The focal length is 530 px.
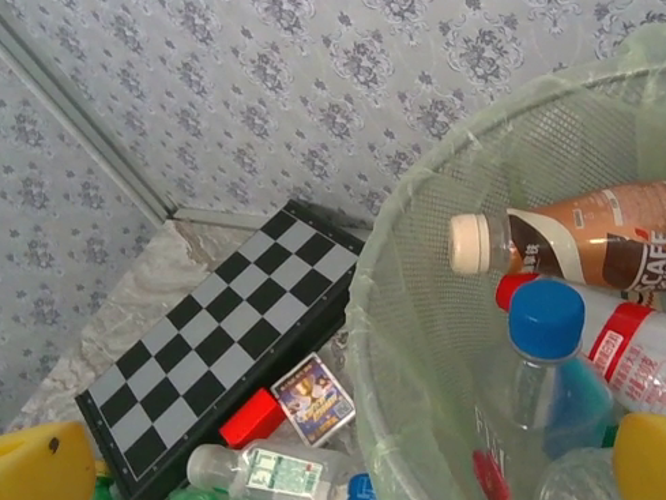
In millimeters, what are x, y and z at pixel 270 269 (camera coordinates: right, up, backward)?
(-75, -23, -642)

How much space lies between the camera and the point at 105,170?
0.840 meters

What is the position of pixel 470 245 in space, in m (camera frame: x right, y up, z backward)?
(0.071, 0.002, -0.273)

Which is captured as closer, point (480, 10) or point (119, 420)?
point (480, 10)

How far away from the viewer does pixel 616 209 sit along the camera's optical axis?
0.864 ft

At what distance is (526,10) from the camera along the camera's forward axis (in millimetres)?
380

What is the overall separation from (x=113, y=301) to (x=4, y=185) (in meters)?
0.213

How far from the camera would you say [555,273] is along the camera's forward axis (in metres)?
0.271

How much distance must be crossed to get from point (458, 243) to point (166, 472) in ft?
1.319

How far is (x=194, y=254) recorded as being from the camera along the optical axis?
0.791 m

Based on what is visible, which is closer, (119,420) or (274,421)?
(274,421)

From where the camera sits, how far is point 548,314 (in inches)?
8.46

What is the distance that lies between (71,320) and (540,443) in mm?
764

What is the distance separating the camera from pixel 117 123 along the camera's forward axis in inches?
30.75

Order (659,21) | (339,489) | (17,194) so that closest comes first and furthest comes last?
(659,21), (339,489), (17,194)

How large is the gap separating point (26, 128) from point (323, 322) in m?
0.504

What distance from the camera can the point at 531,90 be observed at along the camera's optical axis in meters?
0.281

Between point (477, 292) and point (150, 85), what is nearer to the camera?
point (477, 292)

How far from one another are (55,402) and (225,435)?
31.0 centimetres

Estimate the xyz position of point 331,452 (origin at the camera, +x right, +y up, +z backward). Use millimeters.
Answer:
(-1, -170, -447)

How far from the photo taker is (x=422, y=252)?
27.6cm

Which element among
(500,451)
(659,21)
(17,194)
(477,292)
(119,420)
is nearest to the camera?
(500,451)

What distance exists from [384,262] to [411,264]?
2.0cm
